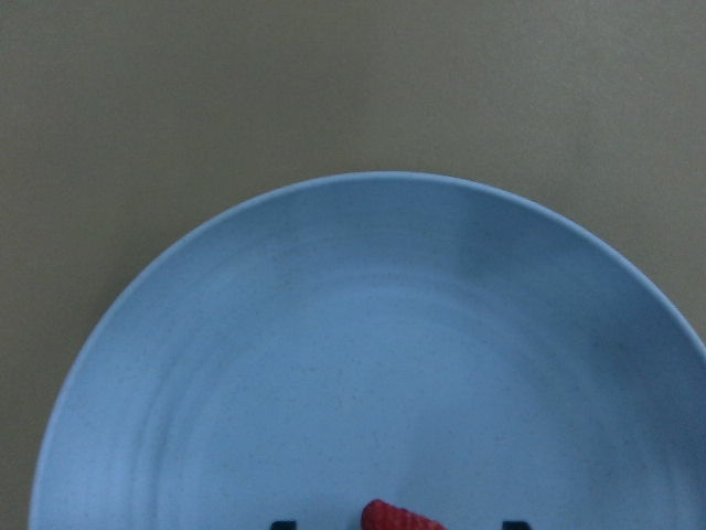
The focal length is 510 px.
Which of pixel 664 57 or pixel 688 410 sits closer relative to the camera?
pixel 688 410

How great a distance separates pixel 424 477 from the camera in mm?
180

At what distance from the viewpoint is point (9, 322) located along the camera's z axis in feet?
0.666

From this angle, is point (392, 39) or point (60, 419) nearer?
point (60, 419)

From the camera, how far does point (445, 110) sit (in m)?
0.200

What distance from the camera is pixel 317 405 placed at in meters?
0.185

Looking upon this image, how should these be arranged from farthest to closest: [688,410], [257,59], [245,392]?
[257,59]
[245,392]
[688,410]

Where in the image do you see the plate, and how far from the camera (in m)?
(332, 332), 0.187 m

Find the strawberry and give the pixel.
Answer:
(399, 516)

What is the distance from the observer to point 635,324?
0.164 meters

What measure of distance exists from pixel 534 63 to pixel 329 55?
0.266 feet

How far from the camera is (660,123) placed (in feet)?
0.630

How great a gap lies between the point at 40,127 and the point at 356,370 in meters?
0.166

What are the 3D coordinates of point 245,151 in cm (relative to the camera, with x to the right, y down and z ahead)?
(-4.4, -4.5, 20.4)

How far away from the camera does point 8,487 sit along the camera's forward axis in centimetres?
19.4

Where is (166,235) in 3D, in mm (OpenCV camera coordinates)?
(-75, -11, 203)

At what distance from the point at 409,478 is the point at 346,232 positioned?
0.294ft

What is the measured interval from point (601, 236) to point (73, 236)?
205 mm

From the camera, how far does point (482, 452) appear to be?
17.9 cm
